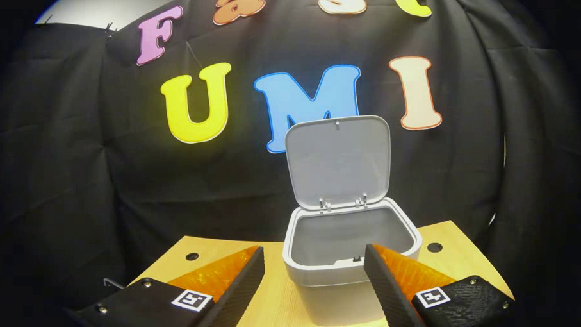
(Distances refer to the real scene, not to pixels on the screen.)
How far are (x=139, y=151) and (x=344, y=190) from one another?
35.99 inches

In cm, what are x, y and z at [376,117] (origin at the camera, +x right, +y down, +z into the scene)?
(14.5, -9.1, 32.0)

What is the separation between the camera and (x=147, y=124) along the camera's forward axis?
73.7 cm

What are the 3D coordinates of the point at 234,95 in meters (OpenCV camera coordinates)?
(-0.203, -0.266, 0.668)

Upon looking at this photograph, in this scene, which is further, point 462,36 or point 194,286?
point 462,36

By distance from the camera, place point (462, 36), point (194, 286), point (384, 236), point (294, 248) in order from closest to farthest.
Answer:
point (194, 286)
point (294, 248)
point (384, 236)
point (462, 36)

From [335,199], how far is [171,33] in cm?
100.9

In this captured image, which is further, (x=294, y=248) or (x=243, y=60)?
(x=243, y=60)

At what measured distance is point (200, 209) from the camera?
30.82 inches

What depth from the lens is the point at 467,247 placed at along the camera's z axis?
42.9 centimetres

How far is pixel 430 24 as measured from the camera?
49.0 cm

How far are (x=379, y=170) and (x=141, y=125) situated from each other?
0.96 m

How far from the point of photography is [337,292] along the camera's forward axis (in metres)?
0.24

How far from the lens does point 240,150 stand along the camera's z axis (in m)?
0.71

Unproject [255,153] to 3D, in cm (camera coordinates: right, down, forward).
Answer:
(-12.2, -3.8, 70.0)

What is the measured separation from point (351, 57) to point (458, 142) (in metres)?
0.53

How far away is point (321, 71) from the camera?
61.4 centimetres

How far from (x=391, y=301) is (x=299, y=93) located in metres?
0.66

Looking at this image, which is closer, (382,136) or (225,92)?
(382,136)

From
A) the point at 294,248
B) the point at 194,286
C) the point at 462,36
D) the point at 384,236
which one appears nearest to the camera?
the point at 194,286

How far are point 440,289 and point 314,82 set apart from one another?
0.68 metres

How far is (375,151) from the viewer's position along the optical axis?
347 mm

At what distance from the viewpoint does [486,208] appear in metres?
0.56
